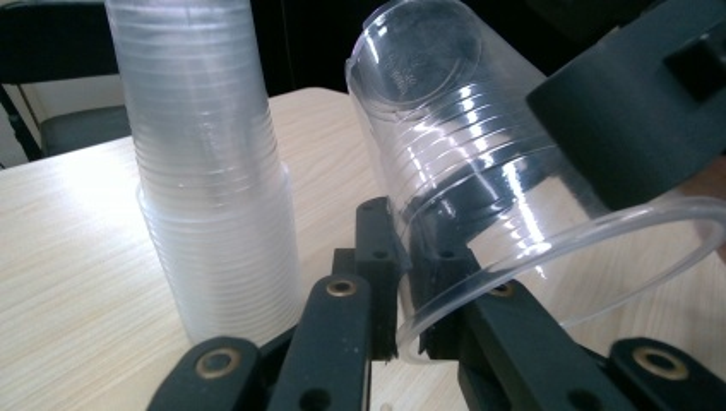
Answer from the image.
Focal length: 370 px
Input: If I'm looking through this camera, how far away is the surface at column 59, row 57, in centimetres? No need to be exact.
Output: 83
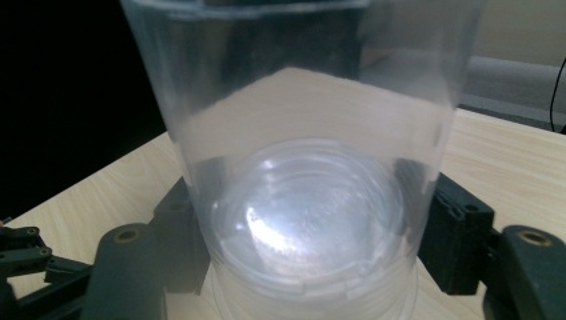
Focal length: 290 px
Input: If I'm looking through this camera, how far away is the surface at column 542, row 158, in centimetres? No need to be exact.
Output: 30
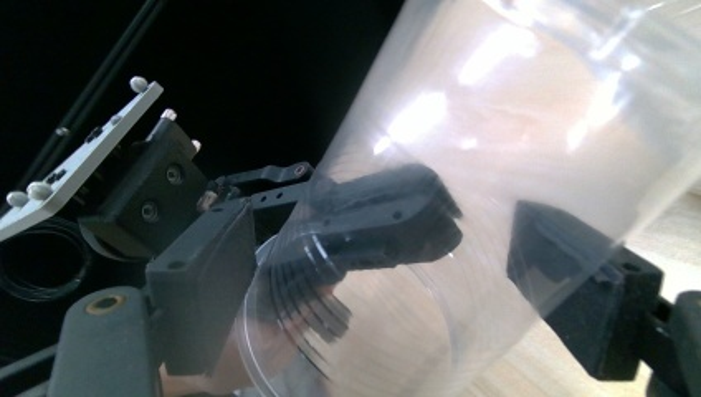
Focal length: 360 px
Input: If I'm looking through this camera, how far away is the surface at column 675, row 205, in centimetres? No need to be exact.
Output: 17
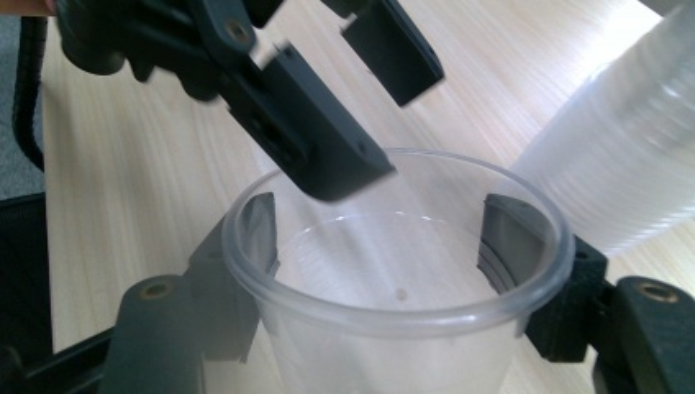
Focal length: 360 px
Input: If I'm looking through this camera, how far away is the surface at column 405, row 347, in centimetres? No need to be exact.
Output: 6
